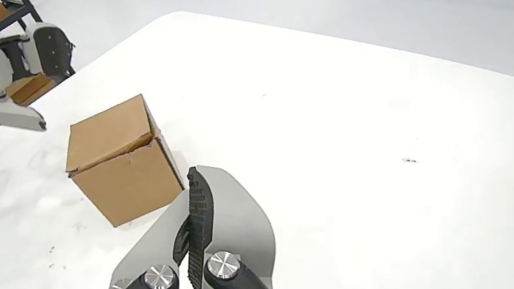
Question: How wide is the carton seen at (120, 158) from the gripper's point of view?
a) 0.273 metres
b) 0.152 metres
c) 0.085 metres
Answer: c

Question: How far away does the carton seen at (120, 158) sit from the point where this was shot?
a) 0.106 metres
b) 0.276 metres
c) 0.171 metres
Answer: b

